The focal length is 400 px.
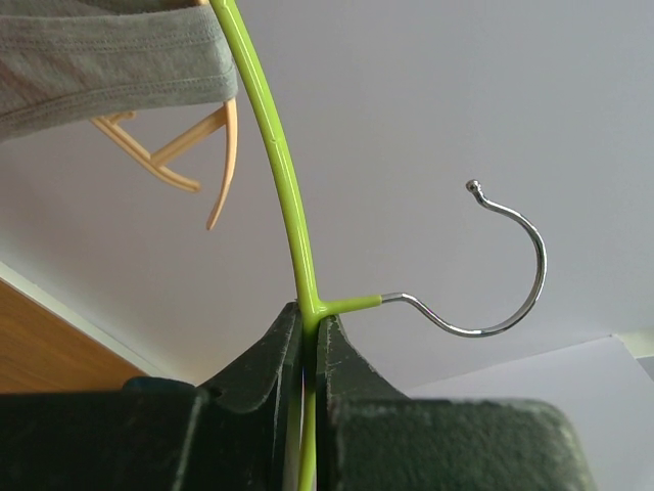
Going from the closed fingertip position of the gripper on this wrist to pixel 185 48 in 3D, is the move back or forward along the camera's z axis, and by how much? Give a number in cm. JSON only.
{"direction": "forward", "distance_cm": 4.1}

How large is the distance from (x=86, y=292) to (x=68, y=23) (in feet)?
1.834

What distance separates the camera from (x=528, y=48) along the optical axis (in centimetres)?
45.0

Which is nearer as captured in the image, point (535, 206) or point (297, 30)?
point (297, 30)

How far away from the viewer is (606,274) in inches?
29.42

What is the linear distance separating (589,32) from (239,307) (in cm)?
62.4

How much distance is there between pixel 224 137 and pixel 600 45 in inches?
17.84

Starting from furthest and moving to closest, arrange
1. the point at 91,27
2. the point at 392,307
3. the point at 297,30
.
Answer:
the point at 392,307 > the point at 297,30 > the point at 91,27

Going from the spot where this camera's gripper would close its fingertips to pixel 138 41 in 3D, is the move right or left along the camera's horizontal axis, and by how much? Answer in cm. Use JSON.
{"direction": "left", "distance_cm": 8.4}

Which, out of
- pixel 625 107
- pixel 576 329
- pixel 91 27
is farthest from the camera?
pixel 576 329

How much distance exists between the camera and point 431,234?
0.628 m

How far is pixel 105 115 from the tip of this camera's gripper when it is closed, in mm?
161

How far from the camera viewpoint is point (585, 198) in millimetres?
612

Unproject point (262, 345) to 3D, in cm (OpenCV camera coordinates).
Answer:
(-1.8, 2.5, 10.1)

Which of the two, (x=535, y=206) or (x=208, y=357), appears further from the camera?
(x=208, y=357)

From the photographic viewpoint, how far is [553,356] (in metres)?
0.899

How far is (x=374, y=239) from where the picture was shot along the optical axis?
621 millimetres

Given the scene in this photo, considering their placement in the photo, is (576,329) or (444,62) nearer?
(444,62)

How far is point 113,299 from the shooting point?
65.1 centimetres

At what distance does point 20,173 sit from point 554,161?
0.700 metres

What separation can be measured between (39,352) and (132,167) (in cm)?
30.8

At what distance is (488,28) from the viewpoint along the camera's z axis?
16.92 inches

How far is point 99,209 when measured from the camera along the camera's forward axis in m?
0.528

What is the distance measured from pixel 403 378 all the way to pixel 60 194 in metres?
0.772

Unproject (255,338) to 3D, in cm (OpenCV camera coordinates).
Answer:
(-15.0, 17.2, 76.7)

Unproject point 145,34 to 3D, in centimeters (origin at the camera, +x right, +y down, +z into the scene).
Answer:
(-8.7, -9.9, 18.3)

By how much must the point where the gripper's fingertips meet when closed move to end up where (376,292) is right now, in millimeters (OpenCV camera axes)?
(84, 52, 559)
